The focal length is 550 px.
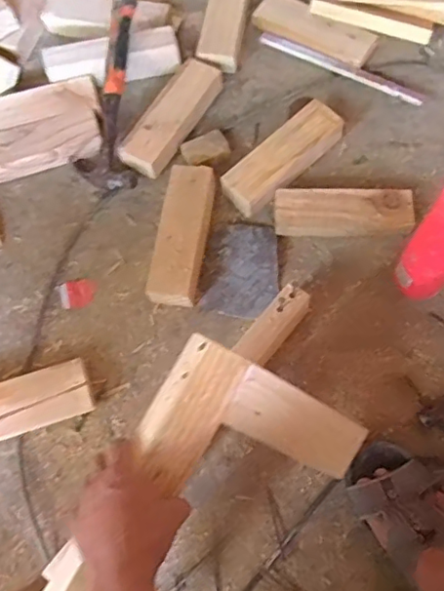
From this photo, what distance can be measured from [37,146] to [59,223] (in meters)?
0.121

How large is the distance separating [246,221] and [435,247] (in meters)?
0.283

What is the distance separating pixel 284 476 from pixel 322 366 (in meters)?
0.149

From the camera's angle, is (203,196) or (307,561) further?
(203,196)

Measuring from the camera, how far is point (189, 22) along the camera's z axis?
94.2 centimetres

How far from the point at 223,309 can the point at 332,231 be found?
0.614ft

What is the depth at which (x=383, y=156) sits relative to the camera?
0.827 m

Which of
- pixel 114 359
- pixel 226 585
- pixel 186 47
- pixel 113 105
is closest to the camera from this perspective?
pixel 226 585

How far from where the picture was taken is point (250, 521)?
0.654 m

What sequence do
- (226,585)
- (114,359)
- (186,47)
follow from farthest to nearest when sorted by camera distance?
(186,47)
(114,359)
(226,585)

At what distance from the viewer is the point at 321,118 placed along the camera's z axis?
799 mm

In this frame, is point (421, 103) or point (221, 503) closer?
point (221, 503)

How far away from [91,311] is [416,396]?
1.478 ft

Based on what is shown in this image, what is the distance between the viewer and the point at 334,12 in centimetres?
88.0

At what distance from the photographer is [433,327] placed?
727 mm

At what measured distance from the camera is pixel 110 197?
828 millimetres

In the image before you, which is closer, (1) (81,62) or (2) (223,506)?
(2) (223,506)

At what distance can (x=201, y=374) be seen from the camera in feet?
1.711

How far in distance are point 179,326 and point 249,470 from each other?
0.211 meters

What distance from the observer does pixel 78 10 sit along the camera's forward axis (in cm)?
91.4

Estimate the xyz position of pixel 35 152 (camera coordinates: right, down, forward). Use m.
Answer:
(-0.270, -0.207, 0.847)

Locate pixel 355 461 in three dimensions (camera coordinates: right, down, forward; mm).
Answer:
(162, 202, 646)

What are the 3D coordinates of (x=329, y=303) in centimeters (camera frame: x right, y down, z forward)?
(15.0, 1.2, 75.8)
